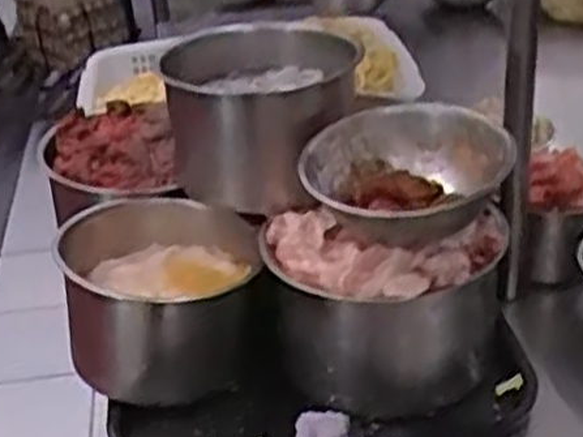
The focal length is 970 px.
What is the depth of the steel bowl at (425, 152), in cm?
74.1
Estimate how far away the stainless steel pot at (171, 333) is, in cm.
84.1
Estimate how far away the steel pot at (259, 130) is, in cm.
86.3
